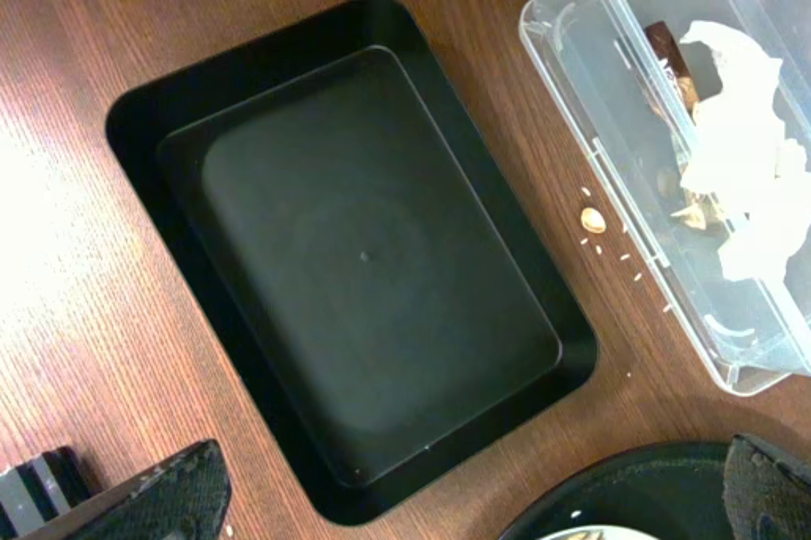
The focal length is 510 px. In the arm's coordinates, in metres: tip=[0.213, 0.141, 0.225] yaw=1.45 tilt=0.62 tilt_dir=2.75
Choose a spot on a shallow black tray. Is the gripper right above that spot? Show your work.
Shallow black tray: at (378, 288)
Spot straight below the gripper: (409, 386)
Gap right in the image ≈ -0.022 m
Gap up in the image ≈ 0.062 m
Image right, in the arm's axes = (cos(yaw), sin(yaw)) = (cos(1.45), sin(1.45)) = (0.121, 0.993)
Image up, in the arm's axes = (-sin(yaw), cos(yaw)) = (-0.993, 0.121)
Move = gap right · image right + gap up · image up = -0.022 · (0.121, 0.993) + 0.062 · (-0.993, 0.121) = (-0.064, -0.014) m
New position = tip + move = (0.213, 0.141) + (-0.064, -0.014) = (0.149, 0.127) m
Length of the move = √((-0.064)² + (-0.014)²) = 0.066 m
Lined up (within 0.02 m)? 0.066 ≥ 0.02, so no
